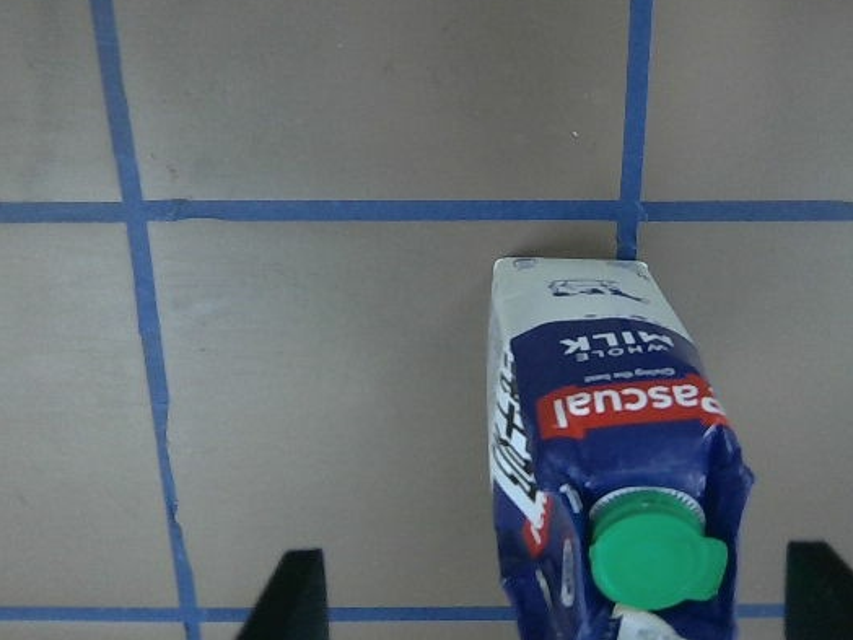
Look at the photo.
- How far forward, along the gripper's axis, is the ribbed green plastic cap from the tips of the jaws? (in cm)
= 3.7
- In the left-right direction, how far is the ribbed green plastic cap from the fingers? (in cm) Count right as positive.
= 2.9
